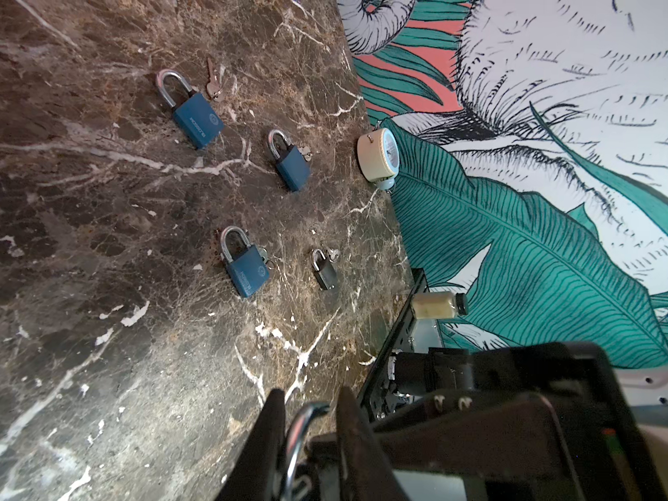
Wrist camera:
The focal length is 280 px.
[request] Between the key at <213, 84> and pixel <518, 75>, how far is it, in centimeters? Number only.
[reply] 55.0
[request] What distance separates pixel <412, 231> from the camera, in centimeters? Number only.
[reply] 73.3
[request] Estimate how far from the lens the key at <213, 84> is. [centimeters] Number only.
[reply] 27.3
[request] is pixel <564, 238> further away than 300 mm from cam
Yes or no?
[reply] Yes.
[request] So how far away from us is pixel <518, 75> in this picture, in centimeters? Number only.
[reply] 54.1
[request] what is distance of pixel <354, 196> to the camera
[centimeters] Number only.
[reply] 50.0
